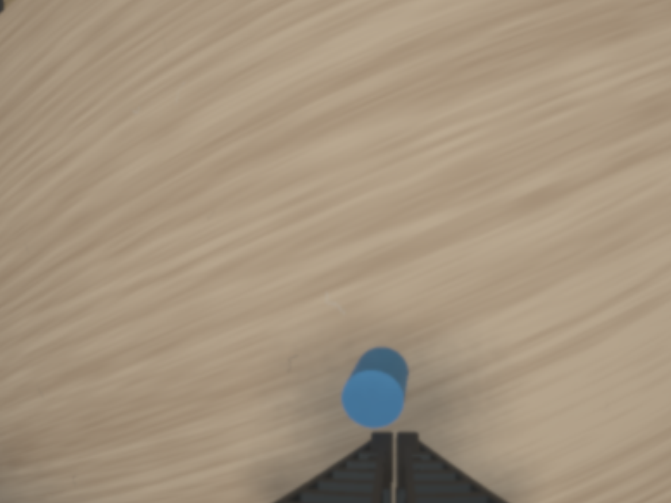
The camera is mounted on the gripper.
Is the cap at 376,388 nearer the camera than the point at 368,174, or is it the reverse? The cap at 376,388.
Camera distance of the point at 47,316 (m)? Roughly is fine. Approx. 0.19 m.
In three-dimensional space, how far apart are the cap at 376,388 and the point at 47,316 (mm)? Approx. 159 mm.
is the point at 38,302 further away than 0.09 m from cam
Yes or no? Yes.
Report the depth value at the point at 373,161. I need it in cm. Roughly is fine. Approx. 16 cm.
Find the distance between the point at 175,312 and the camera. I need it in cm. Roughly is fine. Approx. 18 cm.
